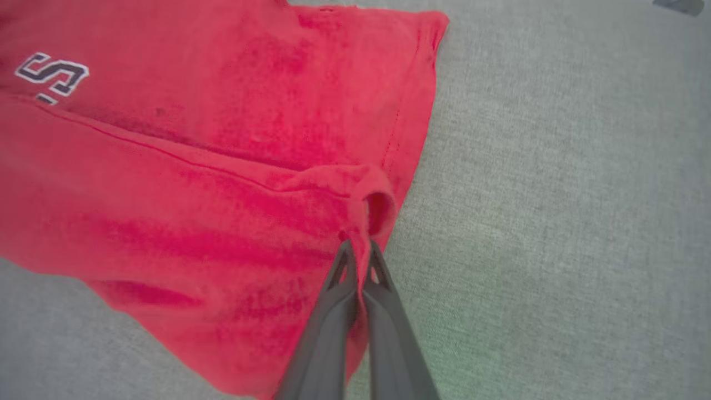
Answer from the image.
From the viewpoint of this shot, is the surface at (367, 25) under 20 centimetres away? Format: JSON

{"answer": true}

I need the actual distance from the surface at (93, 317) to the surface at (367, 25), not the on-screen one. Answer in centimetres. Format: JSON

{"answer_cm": 21.8}

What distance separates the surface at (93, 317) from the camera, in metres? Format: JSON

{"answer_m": 0.140}

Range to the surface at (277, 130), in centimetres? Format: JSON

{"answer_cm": 14.5}

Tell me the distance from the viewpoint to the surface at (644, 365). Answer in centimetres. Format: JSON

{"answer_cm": 12.2}

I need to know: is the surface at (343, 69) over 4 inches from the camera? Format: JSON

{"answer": true}

